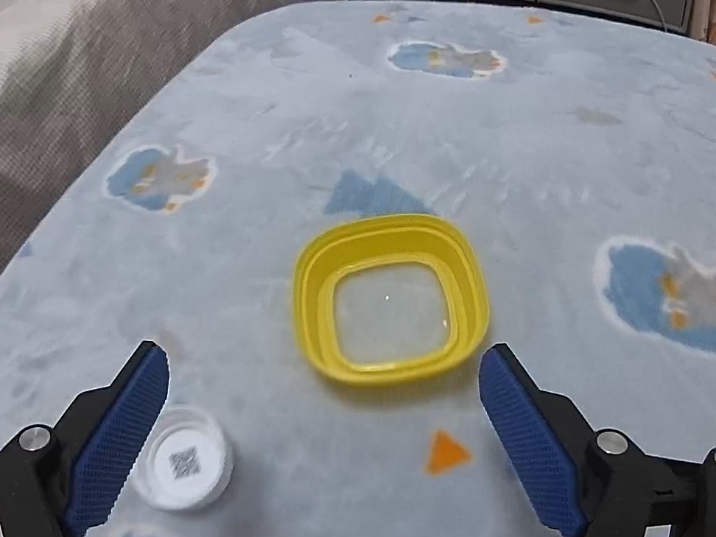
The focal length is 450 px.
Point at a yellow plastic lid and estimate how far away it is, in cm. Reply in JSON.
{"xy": [383, 241], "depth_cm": 19.3}
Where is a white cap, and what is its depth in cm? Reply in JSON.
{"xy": [183, 467], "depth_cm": 14.7}
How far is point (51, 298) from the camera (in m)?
0.217
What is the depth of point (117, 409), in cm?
8.4
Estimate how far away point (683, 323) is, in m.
0.143
